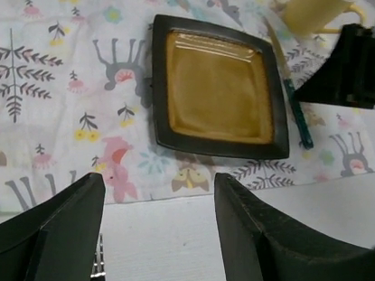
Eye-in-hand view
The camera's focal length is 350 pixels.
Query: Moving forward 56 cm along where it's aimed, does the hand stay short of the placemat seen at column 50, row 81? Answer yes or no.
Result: no
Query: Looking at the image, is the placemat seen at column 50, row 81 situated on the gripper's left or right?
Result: left
